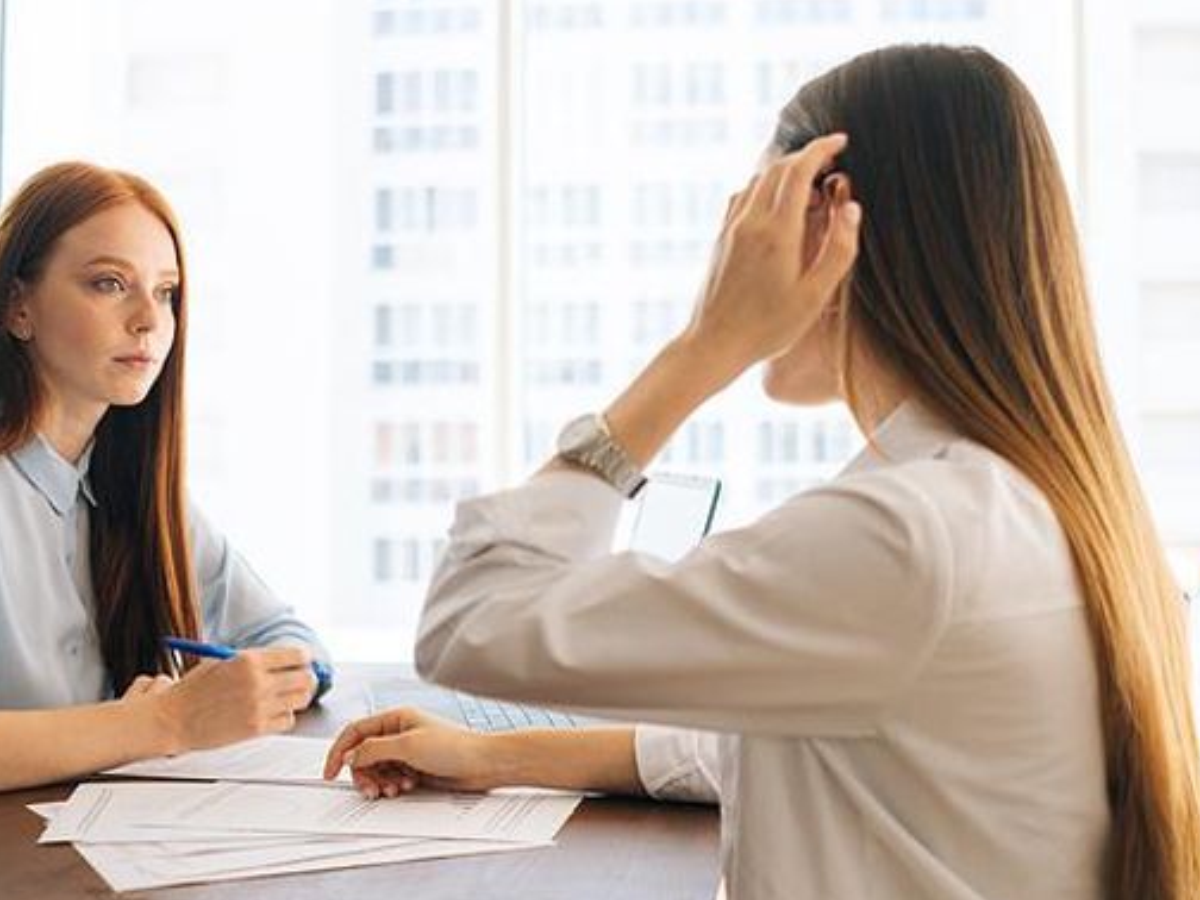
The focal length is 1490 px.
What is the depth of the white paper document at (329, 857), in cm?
99.4
